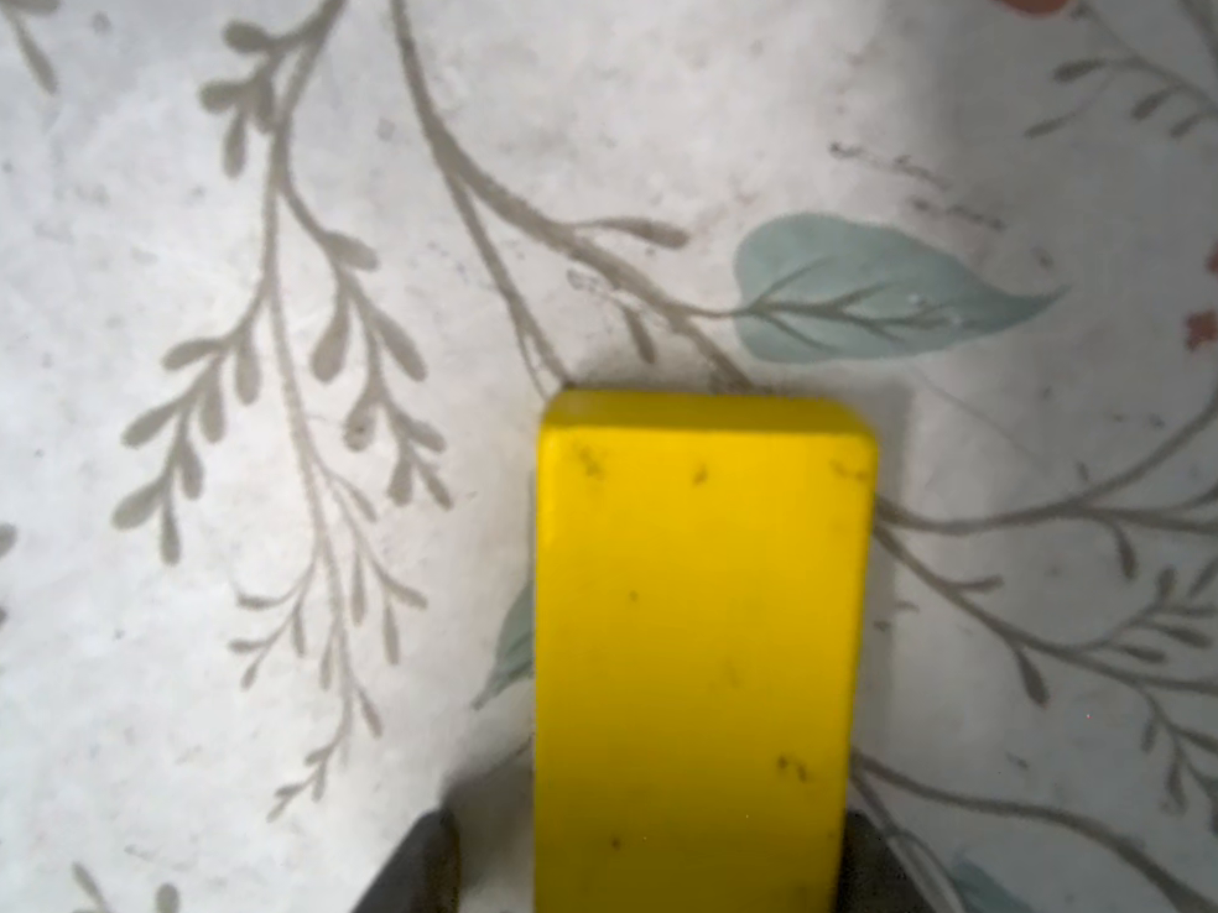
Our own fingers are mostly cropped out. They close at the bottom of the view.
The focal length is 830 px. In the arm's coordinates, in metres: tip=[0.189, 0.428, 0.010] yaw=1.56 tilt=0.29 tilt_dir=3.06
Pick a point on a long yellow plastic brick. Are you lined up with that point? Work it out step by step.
Long yellow plastic brick: at (699, 497)
Going straight down, the gripper lands at: (662, 864)
Offset right in the image ≈ 0.003 m
Offset up in the image ≈ 0.046 m
Image right, in the arm's axes = (cos(yaw), sin(yaw)) = (cos(1.56), sin(1.56)) = (0.011, 1.000)
Image up, in the arm's axes = (-sin(yaw), cos(yaw)) = (-1.000, 0.011)
Move = offset right * image right + offset up * image up = 0.003 * (0.011, 1.000) + 0.046 * (-1.000, 0.011) = (-0.046, 0.004) m
Target = tip + move = (0.189, 0.428) + (-0.046, 0.004) = (0.143, 0.432) m
Length of the move = sqrt((-0.046)^2 + 0.004^2) = 0.046 m
Lined up (within 0.02 m)? 0.046 >= 0.02, so no
